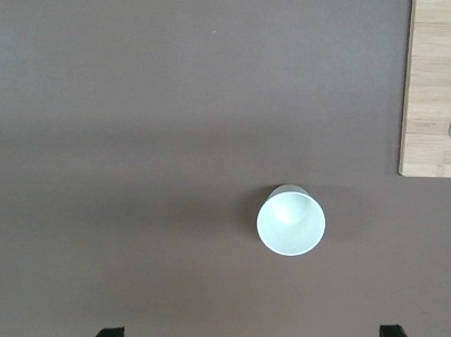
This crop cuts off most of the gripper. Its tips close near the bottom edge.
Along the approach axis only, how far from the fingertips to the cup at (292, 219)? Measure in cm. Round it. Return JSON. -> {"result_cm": 39}
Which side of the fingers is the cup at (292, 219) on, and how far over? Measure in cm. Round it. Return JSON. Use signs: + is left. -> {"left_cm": -3}
